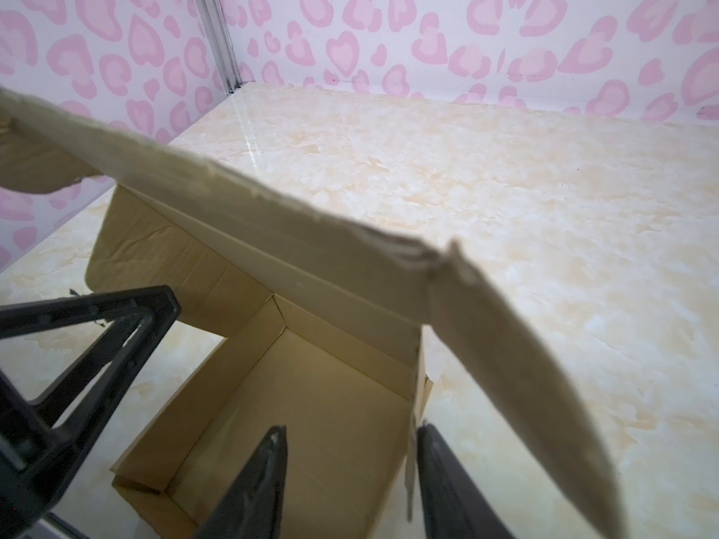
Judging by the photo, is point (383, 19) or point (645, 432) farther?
point (383, 19)

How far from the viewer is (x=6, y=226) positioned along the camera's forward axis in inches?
16.50

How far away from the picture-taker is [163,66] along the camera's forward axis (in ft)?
1.93

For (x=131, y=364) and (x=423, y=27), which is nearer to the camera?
(x=131, y=364)

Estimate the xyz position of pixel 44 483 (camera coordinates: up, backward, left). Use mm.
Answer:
(-64, -92, 101)

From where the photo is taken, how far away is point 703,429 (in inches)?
9.43

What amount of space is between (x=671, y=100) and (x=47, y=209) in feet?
3.37

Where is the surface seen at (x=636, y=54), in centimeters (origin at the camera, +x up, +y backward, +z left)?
(31.8, -49.6, -43.7)

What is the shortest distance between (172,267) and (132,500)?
14.5cm

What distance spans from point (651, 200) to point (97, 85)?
844 mm

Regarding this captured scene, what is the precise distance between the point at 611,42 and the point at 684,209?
0.29 metres

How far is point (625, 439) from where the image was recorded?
0.24 metres

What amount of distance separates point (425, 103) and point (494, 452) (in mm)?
562

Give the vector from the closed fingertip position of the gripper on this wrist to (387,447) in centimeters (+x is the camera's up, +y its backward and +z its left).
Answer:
(-7.7, -13.7, -2.4)

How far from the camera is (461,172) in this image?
1.482 ft

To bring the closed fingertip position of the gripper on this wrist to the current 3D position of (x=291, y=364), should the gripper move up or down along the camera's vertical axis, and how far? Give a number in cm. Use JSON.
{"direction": "down", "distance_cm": 3.0}

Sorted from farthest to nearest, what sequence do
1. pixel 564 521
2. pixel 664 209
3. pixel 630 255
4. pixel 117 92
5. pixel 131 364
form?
pixel 117 92 → pixel 664 209 → pixel 630 255 → pixel 564 521 → pixel 131 364

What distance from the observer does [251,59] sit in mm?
696

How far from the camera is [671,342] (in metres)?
0.28

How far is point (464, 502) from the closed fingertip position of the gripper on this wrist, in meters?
0.04

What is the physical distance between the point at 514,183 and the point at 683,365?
254 mm

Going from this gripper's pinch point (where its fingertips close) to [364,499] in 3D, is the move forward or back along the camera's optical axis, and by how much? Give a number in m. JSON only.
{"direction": "forward", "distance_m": 0.119}

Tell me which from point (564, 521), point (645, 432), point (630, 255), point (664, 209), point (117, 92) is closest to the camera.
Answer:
point (564, 521)

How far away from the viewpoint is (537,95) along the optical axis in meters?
0.57

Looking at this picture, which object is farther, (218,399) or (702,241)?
(702,241)

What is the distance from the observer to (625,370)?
0.879 ft

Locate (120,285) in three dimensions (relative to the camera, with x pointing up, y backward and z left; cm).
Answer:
(-0.8, -15.0, 12.3)
